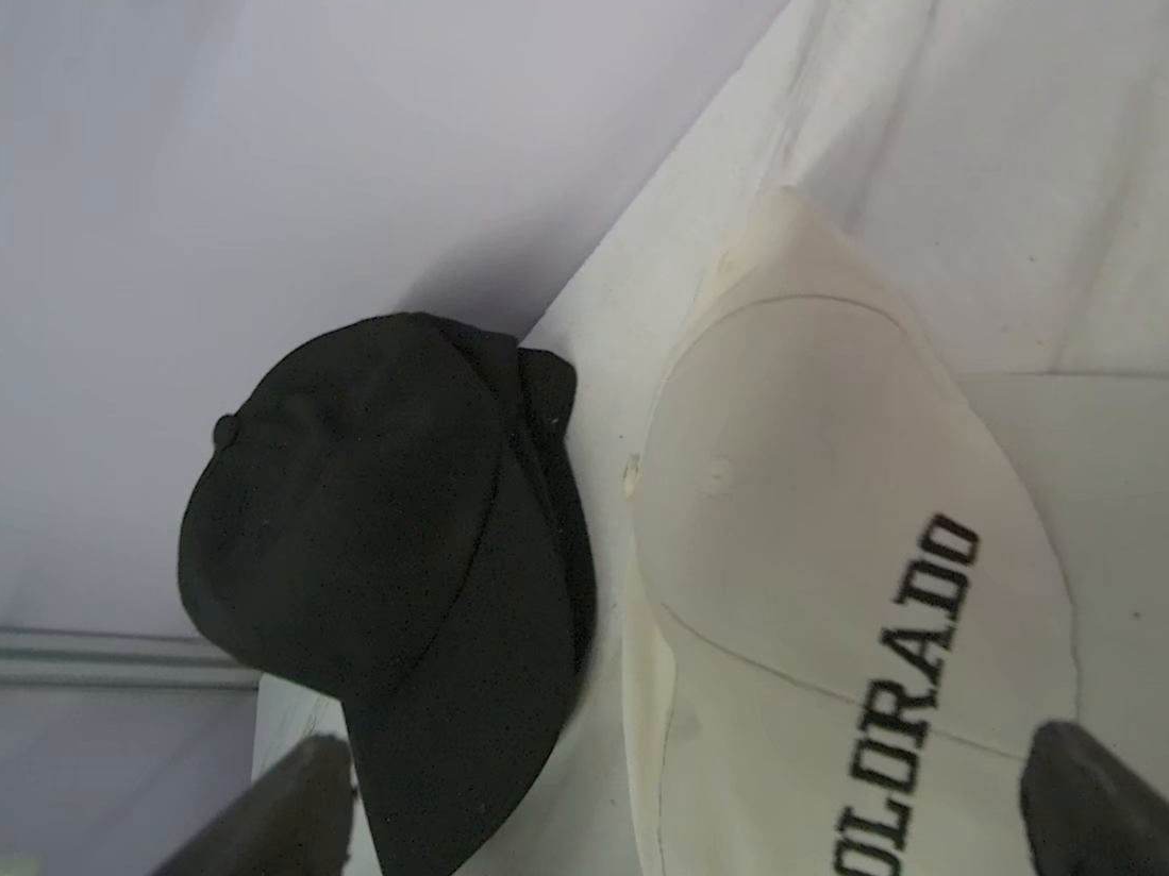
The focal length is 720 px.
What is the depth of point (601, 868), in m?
0.28
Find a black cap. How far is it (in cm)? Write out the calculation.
Location: (386, 571)
Opposite edges: (284, 358), (557, 736)
Size in pixels = sqrt((557 - 284)**2 + (736 - 358)**2) = 466 px
True size ~ 19.7 cm
Distance from the camera = focal length * true size / size in pixels = 720 * 19.7 / 466 = 30.4 cm
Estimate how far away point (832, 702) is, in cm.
15.3
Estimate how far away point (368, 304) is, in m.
0.43
